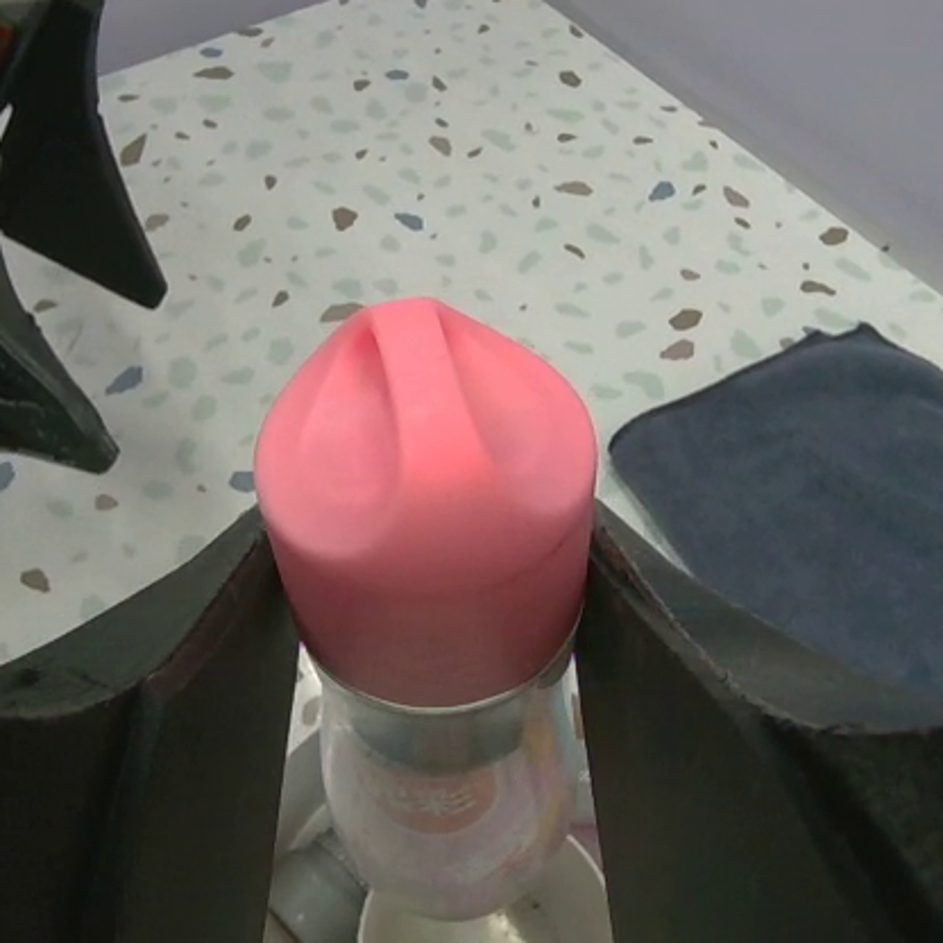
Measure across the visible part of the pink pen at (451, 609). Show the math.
Actual size: about 3.7 cm
Edge pixels: (293, 609), (579, 609)
Size in the image = 579 - 293 = 286 px
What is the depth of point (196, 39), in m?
0.65
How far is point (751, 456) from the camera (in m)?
0.41
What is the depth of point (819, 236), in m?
0.52
